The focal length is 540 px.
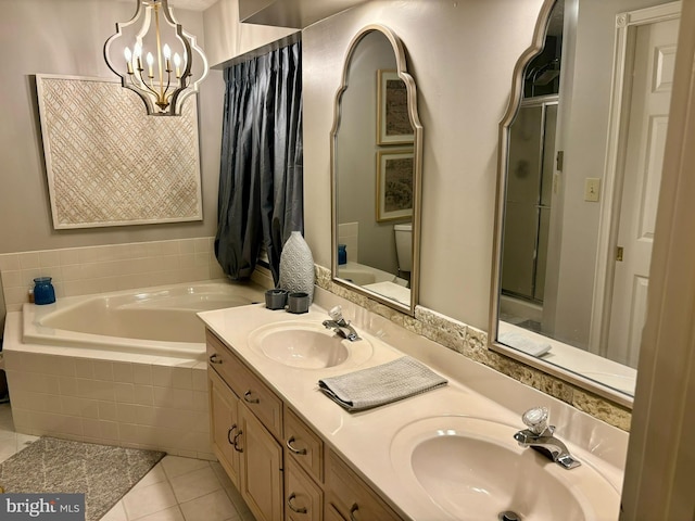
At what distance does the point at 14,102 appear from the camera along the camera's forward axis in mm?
3107

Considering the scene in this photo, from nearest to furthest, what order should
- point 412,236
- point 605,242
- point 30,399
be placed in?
point 605,242
point 412,236
point 30,399

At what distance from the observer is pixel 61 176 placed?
129 inches

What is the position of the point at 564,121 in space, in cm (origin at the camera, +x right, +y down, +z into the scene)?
(54, -35, 133)

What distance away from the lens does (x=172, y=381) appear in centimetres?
266

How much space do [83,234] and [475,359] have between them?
2782 millimetres

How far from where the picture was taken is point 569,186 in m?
1.35

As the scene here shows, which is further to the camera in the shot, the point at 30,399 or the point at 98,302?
the point at 98,302

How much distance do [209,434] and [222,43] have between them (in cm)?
227

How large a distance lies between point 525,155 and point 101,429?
255 centimetres

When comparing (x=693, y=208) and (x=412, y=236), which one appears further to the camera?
(x=412, y=236)

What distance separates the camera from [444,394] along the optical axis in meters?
1.60

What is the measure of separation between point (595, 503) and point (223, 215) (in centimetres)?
291

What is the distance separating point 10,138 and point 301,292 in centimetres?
205

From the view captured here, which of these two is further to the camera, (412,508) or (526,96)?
(526,96)

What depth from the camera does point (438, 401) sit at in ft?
5.09

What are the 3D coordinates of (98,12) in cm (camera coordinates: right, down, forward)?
(-149, -149, 322)

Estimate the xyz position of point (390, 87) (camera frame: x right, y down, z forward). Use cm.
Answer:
(15, -61, 191)

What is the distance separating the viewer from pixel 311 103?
8.07 ft

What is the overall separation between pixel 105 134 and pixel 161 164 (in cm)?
37

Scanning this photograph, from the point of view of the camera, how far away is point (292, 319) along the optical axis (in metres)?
2.30

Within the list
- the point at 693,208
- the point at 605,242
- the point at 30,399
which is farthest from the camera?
the point at 30,399

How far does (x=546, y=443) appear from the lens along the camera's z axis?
4.25ft
